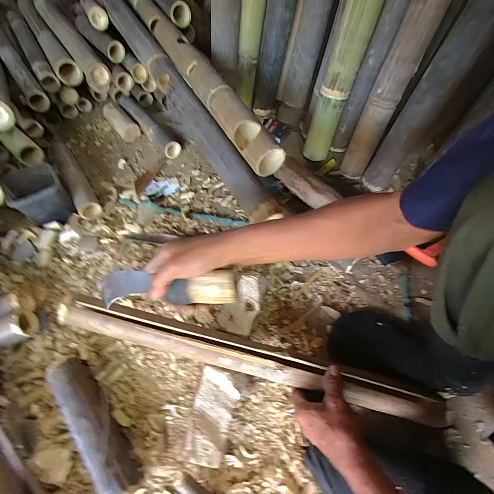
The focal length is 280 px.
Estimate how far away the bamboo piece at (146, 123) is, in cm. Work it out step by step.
Edge pixels: (120, 95), (179, 154)
Actual span ~ 26.3 cm
Span in pixels = sqrt((179 - 120)**2 + (154 - 95)**2) = 83 px
Distance from the camera = focal length * actual span / span in pixels = 280 * 26.3 / 83 = 88.7 cm
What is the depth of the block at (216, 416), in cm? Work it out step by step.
Edge pixels: (225, 372), (199, 465)
Actual span ~ 16.6 cm
Span in pixels = sqrt((225 - 199)**2 + (465 - 372)**2) = 97 px
Distance from the camera = focal length * actual span / span in pixels = 280 * 16.6 / 97 = 47.9 cm
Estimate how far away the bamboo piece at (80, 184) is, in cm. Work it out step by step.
Edge pixels: (56, 140), (93, 219)
Actual span ~ 24.6 cm
Span in pixels = sqrt((93 - 56)**2 + (219 - 140)**2) = 87 px
Distance from the camera = focal length * actual span / span in pixels = 280 * 24.6 / 87 = 79.2 cm
